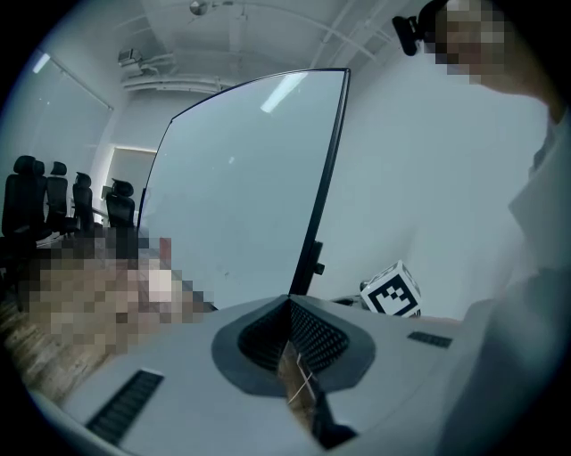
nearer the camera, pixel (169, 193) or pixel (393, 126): Pixel (169, 193).
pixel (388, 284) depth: 6.6 in.
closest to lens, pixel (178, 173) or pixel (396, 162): Pixel (178, 173).
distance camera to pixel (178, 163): 21.7 in.
